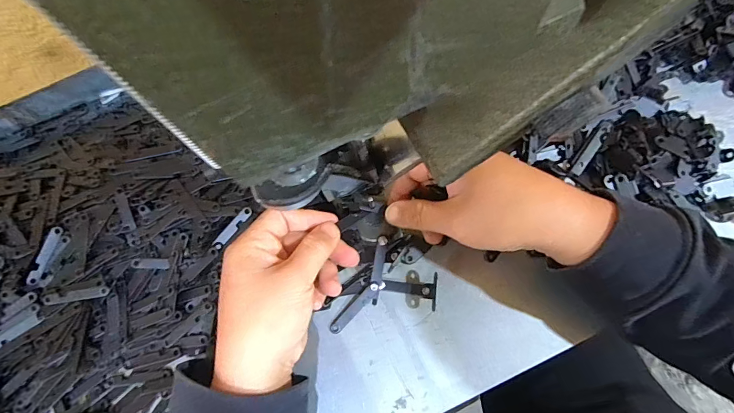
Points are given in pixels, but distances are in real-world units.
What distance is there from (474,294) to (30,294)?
36.1cm

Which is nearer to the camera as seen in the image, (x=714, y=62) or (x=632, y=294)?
(x=632, y=294)

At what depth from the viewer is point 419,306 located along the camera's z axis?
0.302m

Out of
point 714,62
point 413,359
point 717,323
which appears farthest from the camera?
point 714,62

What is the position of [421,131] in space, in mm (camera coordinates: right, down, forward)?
(24, -34, 170)

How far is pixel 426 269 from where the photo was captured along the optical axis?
309mm

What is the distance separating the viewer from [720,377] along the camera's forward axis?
0.743 feet

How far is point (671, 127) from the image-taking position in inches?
12.47

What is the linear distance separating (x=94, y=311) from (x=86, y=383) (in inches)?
2.19

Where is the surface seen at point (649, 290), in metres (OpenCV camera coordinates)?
(0.160, 0.048, 0.213)

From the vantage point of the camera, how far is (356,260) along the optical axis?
0.273 meters

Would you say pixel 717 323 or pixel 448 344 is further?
pixel 448 344

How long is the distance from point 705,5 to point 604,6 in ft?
1.179

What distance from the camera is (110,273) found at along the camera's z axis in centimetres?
31.5

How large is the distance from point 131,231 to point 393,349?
0.783 feet

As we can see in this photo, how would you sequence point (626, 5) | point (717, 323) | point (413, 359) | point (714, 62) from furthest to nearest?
1. point (714, 62)
2. point (413, 359)
3. point (717, 323)
4. point (626, 5)

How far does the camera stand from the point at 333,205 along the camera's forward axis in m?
0.310

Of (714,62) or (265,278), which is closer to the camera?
(265,278)

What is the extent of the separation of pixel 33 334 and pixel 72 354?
38 mm

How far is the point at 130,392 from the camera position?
29.9 centimetres

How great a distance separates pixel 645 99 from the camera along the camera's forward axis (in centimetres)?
32.7

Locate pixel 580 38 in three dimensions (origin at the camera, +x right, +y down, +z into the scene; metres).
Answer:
(0.065, -0.051, 0.115)

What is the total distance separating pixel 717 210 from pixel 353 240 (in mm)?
295
